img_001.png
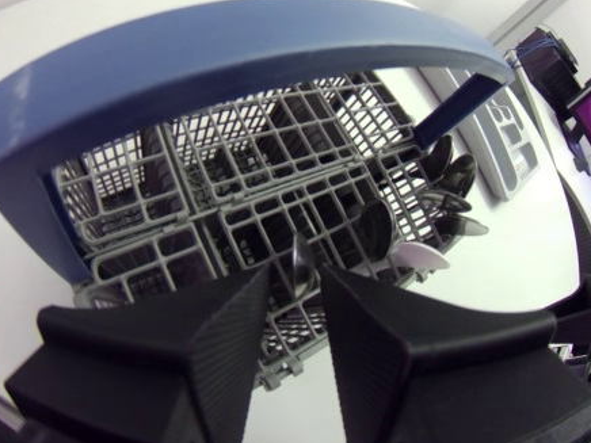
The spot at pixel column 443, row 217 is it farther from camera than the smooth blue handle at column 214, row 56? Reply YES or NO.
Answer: YES
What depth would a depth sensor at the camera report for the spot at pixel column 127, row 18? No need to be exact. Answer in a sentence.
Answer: Along the camera's viewing axis, the spot at pixel column 127, row 18 is 11 in out.
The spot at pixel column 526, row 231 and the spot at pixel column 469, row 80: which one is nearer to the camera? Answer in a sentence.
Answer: Out of the spot at pixel column 526, row 231 and the spot at pixel column 469, row 80, closest to the camera is the spot at pixel column 469, row 80.
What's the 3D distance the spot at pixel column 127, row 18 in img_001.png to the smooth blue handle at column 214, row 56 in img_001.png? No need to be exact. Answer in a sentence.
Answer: The distance from the spot at pixel column 127, row 18 in img_001.png to the smooth blue handle at column 214, row 56 in img_001.png is 15 in.
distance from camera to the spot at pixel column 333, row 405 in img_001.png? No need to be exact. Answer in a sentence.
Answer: Relative to the camera, the spot at pixel column 333, row 405 in img_001.png sits at a depth of 9 in.
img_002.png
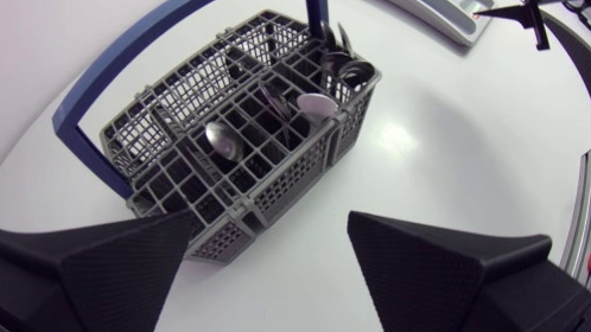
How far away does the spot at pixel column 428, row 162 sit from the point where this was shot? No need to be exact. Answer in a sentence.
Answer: The distance from the camera to the spot at pixel column 428, row 162 comes out to 12 in.
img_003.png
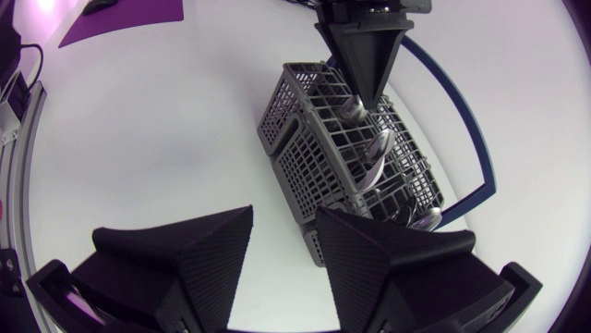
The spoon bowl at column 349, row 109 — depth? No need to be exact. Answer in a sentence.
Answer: The range from the camera to the spoon bowl at column 349, row 109 is 7 in.
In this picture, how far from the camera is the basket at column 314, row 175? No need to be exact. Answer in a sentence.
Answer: Looking through the camera, the basket at column 314, row 175 is about 8 in away.
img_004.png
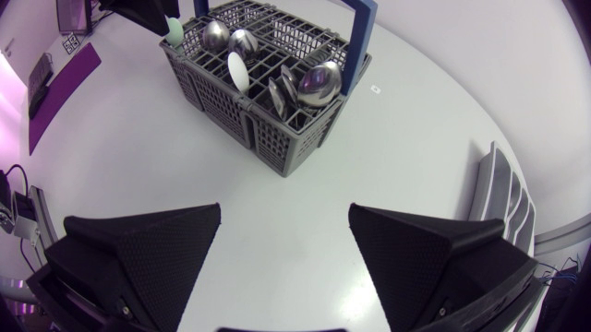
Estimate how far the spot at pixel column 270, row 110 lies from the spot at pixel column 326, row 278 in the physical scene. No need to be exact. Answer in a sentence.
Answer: Taking depth into account, the spot at pixel column 326, row 278 and the spot at pixel column 270, row 110 are 8 in apart.
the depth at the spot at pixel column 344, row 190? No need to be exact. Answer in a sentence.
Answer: The estimated depth of the spot at pixel column 344, row 190 from the camera is 11 in.
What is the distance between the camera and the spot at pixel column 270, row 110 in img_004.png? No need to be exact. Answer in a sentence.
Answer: The range from the camera to the spot at pixel column 270, row 110 in img_004.png is 7 in.
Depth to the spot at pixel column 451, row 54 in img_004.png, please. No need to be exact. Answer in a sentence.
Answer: The camera is separated from the spot at pixel column 451, row 54 in img_004.png by 15 in.
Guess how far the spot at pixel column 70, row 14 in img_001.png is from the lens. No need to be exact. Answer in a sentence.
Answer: The distance between the lens and the spot at pixel column 70, row 14 in img_001.png is 9 in.
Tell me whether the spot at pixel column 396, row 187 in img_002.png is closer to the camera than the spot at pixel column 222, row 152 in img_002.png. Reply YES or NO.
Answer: NO
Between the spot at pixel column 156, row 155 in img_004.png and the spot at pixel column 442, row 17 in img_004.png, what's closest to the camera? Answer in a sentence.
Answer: Looking at the spot at pixel column 156, row 155 in img_004.png and the spot at pixel column 442, row 17 in img_004.png, the camera sits closer to the spot at pixel column 156, row 155 in img_004.png.
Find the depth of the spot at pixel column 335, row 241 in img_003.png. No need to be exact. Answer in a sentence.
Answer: The spot at pixel column 335, row 241 in img_003.png appears at a camera distance of 4 in.
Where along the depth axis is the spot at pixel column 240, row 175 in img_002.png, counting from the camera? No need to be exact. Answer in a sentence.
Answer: In camera coordinates, the spot at pixel column 240, row 175 in img_002.png has a depth of 7 in.
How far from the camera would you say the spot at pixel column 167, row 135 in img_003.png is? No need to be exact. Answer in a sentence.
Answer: Measured from the camera, the spot at pixel column 167, row 135 in img_003.png is 10 in away.
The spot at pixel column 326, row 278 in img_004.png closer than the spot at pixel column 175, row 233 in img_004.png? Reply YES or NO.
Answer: NO
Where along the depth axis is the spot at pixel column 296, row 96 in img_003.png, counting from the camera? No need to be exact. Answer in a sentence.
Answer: Measured from the camera, the spot at pixel column 296, row 96 in img_003.png is 8 in away.
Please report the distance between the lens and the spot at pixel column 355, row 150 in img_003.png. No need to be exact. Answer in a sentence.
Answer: The camera is separated from the spot at pixel column 355, row 150 in img_003.png by 7 in.
